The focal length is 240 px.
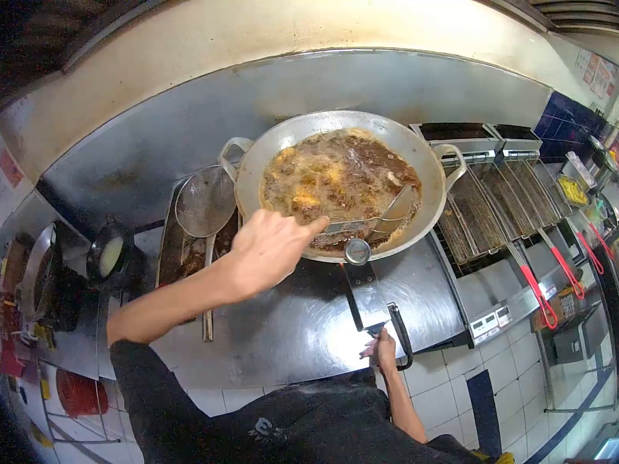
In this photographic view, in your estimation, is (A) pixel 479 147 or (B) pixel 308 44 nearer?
(B) pixel 308 44

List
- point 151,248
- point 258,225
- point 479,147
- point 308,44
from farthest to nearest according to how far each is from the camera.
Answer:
point 151,248 → point 479,147 → point 308,44 → point 258,225

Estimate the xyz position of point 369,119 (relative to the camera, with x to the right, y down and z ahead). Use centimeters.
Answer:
(20.5, -39.3, 74.9)

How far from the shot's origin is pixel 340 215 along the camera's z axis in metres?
0.605

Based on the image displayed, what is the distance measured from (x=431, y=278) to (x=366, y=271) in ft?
0.857

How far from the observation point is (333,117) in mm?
775

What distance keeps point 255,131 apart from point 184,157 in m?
0.286

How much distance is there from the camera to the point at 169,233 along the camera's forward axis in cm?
83.1

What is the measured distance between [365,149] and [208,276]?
66.0cm

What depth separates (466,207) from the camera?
2.555 ft

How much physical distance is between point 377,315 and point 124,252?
923mm

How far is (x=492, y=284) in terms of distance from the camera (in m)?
0.709

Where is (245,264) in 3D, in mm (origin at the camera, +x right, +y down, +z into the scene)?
(-69, 35, 249)

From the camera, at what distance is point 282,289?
78.8 centimetres

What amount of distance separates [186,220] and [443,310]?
3.172 feet

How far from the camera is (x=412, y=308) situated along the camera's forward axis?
67.5 centimetres

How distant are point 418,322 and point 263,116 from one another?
33.46 inches

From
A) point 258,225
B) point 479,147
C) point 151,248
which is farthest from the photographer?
point 151,248

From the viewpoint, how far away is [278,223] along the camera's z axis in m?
0.281

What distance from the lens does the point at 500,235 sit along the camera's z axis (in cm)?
70.9

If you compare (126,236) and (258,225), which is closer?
(258,225)

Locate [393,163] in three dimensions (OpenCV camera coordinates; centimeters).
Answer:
(25.9, -21.5, 69.0)

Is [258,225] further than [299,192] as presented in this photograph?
No
